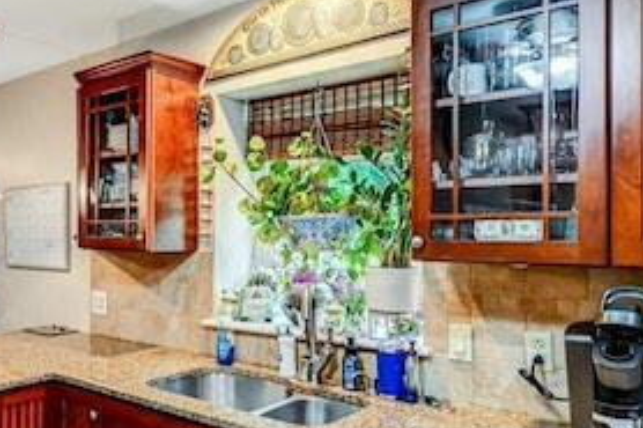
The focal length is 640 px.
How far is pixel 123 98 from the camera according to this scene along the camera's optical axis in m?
2.75

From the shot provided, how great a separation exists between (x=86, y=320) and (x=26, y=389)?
1.17m

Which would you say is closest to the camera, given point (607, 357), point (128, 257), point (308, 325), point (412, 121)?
point (607, 357)

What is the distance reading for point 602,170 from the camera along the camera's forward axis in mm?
1732

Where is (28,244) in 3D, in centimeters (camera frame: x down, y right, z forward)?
(18, -176, 356)

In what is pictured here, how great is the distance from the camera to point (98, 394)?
83.3 inches

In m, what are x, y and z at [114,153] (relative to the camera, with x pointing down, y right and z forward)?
(-0.27, -0.94, 2.78)

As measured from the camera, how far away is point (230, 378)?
8.18ft

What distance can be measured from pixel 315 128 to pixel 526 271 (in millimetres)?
1010

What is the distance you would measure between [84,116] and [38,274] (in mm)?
1220

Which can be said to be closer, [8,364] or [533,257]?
[533,257]

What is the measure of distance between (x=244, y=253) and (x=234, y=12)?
1050 mm

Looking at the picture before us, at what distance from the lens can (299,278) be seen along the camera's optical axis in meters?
2.38

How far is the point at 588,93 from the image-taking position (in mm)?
1754

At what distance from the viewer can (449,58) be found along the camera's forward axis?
78.1 inches

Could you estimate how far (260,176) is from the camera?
2799mm

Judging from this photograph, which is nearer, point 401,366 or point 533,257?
point 533,257

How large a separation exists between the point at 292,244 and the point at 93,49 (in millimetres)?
1603

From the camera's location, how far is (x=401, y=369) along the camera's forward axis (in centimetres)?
221

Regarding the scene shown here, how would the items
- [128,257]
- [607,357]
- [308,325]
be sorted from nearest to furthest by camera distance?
[607,357] < [308,325] < [128,257]

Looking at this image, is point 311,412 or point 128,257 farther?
point 128,257

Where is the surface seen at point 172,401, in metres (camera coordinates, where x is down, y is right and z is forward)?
(0.60, -0.48, 1.95)

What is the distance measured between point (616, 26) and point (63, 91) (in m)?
2.76
